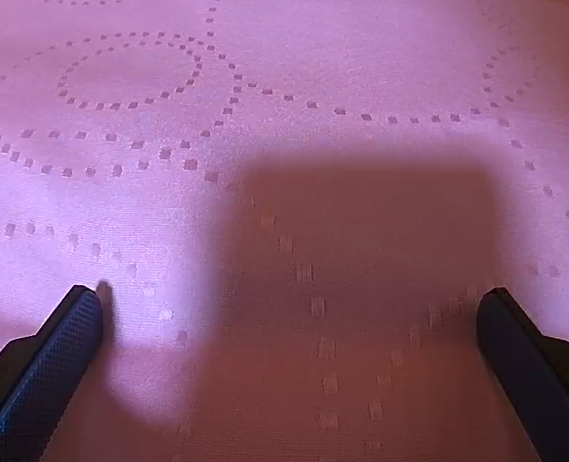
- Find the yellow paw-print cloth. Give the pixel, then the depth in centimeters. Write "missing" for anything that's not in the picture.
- missing
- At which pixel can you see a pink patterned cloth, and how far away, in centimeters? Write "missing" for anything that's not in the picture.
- x=160, y=89, 16.2 cm
